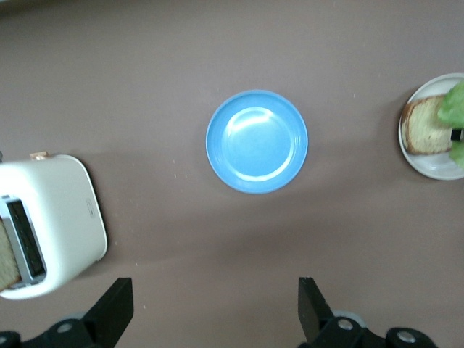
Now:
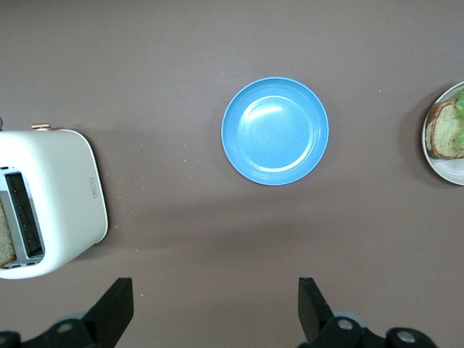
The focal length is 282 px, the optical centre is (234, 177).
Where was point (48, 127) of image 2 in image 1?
[46, 154]
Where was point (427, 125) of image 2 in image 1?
[401, 124]
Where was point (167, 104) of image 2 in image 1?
[154, 124]
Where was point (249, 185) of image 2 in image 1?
[237, 195]
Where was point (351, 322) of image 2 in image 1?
on the gripper
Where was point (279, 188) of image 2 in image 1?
[266, 195]
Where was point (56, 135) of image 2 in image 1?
[52, 162]
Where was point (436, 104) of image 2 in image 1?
[408, 103]
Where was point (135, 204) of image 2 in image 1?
[132, 220]
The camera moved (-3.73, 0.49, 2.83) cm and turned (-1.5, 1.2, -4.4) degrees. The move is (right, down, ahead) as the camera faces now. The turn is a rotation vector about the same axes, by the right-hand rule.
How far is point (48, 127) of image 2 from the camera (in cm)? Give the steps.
Same point in image 1: (46, 154)
Lens distortion: small
With the camera's turn undone = (46, 154) rotated by (1.5, -1.2, 4.4) degrees = (39, 131)
Shift in x = 39 − 48 = -9 px, too small to triangulate
Estimated depth ≈ 52.0 cm
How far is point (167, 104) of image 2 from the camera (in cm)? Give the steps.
Same point in image 1: (154, 124)
Lens distortion: small
With the camera's turn undone = (154, 124) rotated by (1.5, -1.2, 4.4) degrees = (152, 110)
Shift in x = 152 − 167 = -15 px
Pixels from centre = 152 − 234 = -82 px
Depth = (focal length × move right − pixels from centre × move ahead) ÷ shift = (282 × (-3.73) − (-82) × 2.83) ÷ (-15) = (-1051.86 − (-232.06)) ÷ (-15) = -819.8 ÷ (-15) = 54.7 cm
